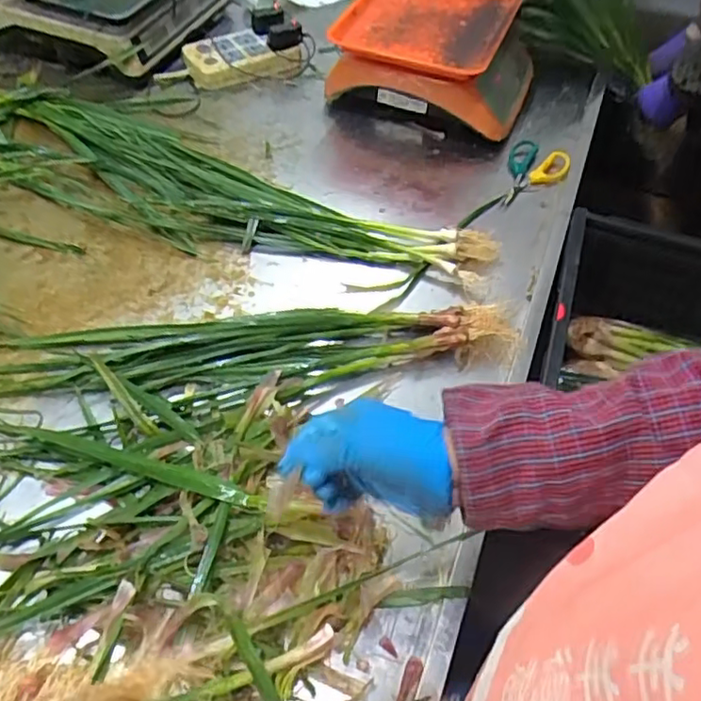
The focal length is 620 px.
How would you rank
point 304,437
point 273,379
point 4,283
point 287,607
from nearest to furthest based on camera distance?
1. point 304,437
2. point 287,607
3. point 273,379
4. point 4,283

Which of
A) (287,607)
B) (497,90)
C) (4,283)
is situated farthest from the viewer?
(497,90)

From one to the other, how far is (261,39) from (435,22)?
11.87 inches

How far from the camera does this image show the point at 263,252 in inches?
31.04

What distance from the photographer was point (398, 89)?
93.5 cm

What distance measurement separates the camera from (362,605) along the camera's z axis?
0.515 m

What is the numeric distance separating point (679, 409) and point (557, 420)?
0.072 meters

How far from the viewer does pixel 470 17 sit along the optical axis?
951 millimetres

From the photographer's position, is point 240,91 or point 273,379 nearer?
point 273,379

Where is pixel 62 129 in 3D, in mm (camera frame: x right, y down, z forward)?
(-412, -316, 905)

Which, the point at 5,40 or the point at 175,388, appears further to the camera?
the point at 5,40

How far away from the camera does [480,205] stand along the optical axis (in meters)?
0.882

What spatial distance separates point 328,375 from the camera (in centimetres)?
67.6

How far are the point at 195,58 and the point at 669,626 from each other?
3.431 feet

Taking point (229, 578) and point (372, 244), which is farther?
point (372, 244)

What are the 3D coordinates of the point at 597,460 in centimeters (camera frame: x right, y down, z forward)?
(15.1, 6.7, 37.5)

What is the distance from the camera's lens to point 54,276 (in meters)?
0.750

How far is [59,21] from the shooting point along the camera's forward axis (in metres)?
0.955

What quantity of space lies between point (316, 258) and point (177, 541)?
402 millimetres

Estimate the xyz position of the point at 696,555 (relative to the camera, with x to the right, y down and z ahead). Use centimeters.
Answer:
(11.7, 6.9, 20.6)

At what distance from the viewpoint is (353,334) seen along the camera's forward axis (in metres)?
0.708

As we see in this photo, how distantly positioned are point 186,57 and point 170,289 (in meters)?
0.485

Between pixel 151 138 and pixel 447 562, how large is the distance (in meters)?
0.709
